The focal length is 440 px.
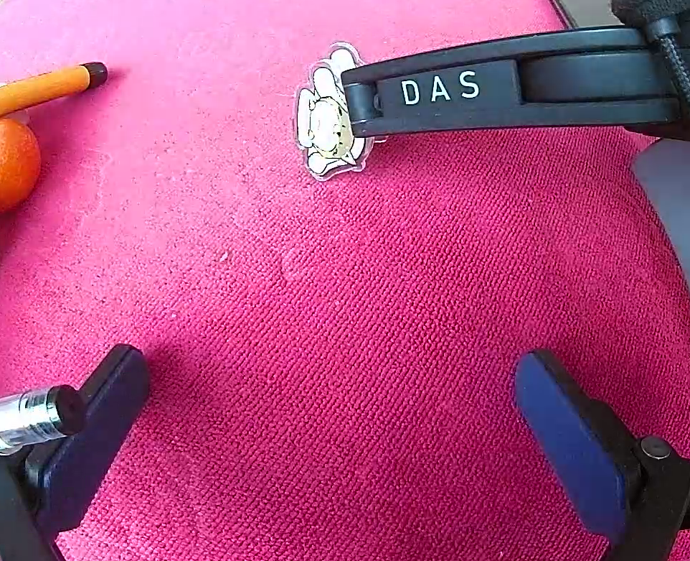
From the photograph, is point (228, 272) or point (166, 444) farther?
point (228, 272)

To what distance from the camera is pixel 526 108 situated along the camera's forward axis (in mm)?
73

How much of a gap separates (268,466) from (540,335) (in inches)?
3.03

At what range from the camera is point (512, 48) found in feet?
0.227

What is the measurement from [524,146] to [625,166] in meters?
0.045

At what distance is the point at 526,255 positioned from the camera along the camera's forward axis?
124 millimetres

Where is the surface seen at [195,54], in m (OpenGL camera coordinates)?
(-0.069, 0.102, -0.175)

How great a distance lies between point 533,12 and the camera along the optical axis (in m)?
0.215

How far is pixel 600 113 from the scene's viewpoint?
0.063 m

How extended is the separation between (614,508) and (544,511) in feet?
0.115

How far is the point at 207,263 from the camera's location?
120mm

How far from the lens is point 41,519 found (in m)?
0.051

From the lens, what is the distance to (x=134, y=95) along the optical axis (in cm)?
15.8

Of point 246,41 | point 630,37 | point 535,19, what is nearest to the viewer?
point 630,37

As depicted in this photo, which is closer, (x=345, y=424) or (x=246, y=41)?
(x=345, y=424)

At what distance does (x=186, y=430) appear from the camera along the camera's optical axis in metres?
0.098

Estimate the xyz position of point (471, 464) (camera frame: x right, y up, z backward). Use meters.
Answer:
(0.030, -0.044, -0.095)

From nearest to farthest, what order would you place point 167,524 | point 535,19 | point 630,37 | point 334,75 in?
1. point 630,37
2. point 167,524
3. point 334,75
4. point 535,19

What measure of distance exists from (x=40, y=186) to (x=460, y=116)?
5.76 inches

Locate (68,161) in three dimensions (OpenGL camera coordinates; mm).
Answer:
(-105, 42, -139)

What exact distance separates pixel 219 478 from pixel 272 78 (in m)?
0.146

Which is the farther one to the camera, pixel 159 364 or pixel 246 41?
pixel 246 41

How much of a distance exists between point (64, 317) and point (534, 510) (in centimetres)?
13.5
